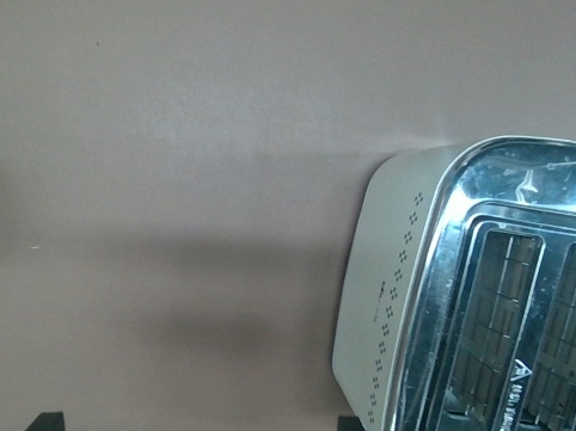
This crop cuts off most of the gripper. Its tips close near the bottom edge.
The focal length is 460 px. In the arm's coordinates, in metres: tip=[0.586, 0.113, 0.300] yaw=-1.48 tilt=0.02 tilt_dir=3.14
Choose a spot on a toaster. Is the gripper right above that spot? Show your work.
Toaster: at (473, 361)
Where the gripper would land: (222, 276)
Error right in the image ≈ 0.178 m
Error up in the image ≈ -0.035 m
Image right, in the arm's axes = (cos(yaw), sin(yaw)) = (cos(-1.48), sin(-1.48)) = (0.091, -0.996)
Image up, in the arm's axes = (-sin(yaw), cos(yaw)) = (0.996, 0.091)
Move = error right · image right + error up · image up = 0.178 · (0.091, -0.996) + (-0.035) · (0.996, 0.091) = (-0.019, -0.180) m
Target = tip + move = (0.586, 0.113) + (-0.019, -0.180) = (0.567, -0.067) m
Length of the move = √((-0.019)² + (-0.180)²) = 0.181 m
Lined up (within 0.02 m)? 0.181 ≥ 0.02, so no
